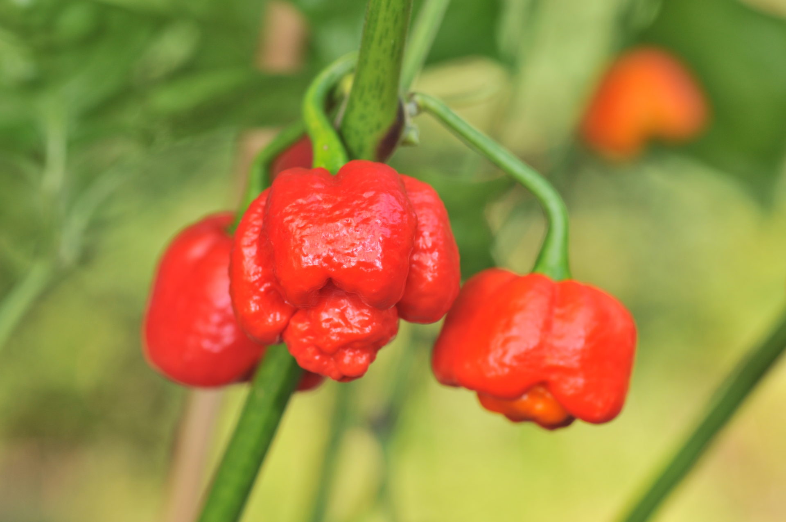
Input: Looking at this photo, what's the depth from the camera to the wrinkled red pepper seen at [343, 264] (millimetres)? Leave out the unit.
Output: 184
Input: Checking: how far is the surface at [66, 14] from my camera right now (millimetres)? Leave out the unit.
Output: 270
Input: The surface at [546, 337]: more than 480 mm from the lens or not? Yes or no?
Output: no
